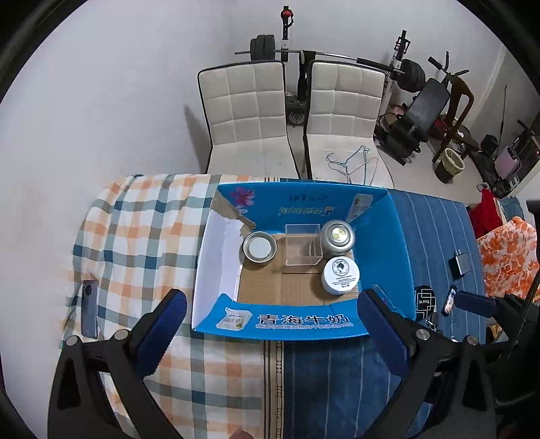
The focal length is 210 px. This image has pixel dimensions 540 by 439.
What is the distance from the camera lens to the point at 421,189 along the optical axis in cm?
137.7

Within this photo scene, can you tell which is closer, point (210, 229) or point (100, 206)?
point (210, 229)

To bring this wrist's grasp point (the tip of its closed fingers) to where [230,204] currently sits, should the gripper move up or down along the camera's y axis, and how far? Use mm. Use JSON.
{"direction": "up", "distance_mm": 82}

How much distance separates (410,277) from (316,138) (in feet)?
2.98

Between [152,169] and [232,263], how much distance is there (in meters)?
0.64

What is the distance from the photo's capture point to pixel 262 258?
1.278ft

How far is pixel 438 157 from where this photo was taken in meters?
1.44

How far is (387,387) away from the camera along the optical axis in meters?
0.29

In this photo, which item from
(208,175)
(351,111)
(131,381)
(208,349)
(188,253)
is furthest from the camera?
(351,111)

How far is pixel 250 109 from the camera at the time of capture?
0.87 m

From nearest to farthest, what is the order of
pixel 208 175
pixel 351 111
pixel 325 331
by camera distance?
1. pixel 325 331
2. pixel 208 175
3. pixel 351 111

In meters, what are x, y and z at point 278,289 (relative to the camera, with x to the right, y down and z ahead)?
(0.013, 0.116, 0.390)

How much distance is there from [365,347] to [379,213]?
0.880ft

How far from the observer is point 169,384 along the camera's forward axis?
0.30m

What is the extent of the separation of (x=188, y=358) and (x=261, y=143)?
97.5 centimetres

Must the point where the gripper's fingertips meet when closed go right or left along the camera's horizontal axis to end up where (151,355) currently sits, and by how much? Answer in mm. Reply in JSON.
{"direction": "left", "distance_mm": 54}

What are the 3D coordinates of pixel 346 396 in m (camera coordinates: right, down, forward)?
(0.147, 0.328, 0.289)

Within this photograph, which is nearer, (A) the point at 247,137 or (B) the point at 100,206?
(B) the point at 100,206

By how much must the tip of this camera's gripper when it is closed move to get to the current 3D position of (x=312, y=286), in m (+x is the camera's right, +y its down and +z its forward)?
(0.079, 0.077, 0.261)

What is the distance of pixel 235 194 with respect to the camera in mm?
369

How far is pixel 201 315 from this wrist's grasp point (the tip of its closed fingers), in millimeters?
210

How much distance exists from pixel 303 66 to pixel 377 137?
914mm

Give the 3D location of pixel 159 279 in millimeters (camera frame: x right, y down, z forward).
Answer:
(-242, 107, 390)

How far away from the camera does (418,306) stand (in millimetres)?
344

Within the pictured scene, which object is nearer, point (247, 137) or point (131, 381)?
point (131, 381)

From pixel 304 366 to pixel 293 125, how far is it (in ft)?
5.90

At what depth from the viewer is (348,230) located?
1.219 ft
